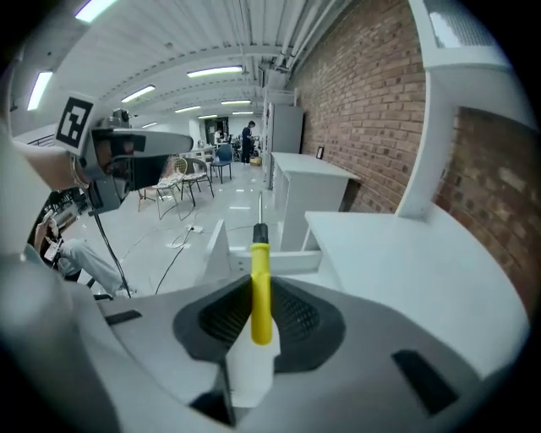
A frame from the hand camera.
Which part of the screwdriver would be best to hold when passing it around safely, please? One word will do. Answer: Handle
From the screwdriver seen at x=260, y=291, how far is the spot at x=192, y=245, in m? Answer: 1.32
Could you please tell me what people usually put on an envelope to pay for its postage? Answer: A postage stamp
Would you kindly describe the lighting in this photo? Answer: Bright, from overhead ceiling lights
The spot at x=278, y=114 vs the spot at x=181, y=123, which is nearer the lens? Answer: spot at x=278, y=114
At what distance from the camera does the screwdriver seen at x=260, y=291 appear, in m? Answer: 0.10
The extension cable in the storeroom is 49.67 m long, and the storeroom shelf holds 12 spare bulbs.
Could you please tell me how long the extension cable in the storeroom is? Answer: 49.67 m
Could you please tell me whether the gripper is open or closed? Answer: The gripper is closed on the screwdriver.
